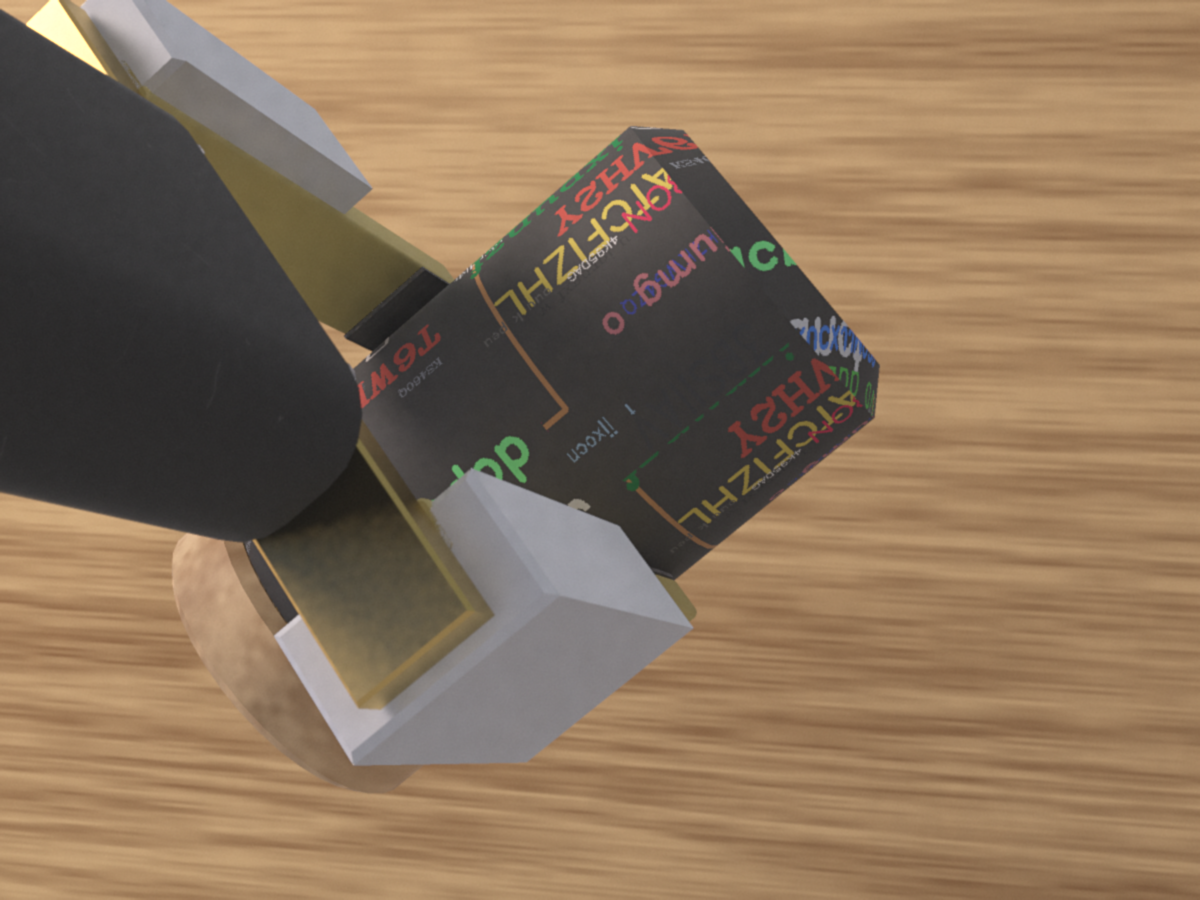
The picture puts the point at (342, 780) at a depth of 0.259 m.
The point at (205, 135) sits 0.207 m from the camera.
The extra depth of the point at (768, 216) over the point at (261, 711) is 0.347 m.
